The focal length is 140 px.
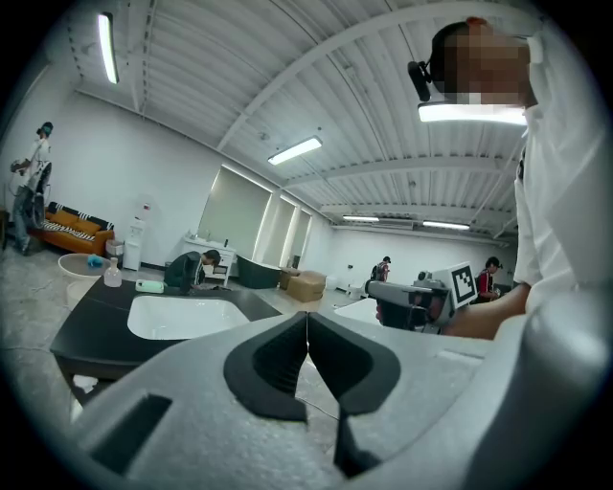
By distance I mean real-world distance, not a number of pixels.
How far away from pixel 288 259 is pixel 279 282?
1149mm

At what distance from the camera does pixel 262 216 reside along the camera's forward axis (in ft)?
13.231

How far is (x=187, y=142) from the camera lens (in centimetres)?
216.9

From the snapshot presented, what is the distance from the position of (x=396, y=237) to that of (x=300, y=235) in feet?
10.887

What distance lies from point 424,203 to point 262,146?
399.2 centimetres

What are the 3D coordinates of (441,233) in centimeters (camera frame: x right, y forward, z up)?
(425.6, 365.4, 25.3)

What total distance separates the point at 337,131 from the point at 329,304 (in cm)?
375.5

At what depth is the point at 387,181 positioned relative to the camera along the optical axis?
275.0 centimetres

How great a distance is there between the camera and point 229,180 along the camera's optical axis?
3119 mm

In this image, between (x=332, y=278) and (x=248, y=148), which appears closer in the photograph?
(x=248, y=148)

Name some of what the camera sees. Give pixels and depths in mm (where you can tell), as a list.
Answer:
- small clear bottle (113,275)
- white basin (182,316): 437 mm

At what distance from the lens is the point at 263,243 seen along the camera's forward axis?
407.3cm

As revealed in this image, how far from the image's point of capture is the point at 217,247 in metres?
2.698

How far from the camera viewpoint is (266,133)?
1.814 meters

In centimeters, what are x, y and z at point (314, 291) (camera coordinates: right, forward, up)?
(17.6, 348.2, -125.7)

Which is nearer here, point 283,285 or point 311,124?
point 311,124

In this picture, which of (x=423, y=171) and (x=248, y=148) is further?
(x=248, y=148)

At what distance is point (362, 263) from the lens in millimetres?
4952
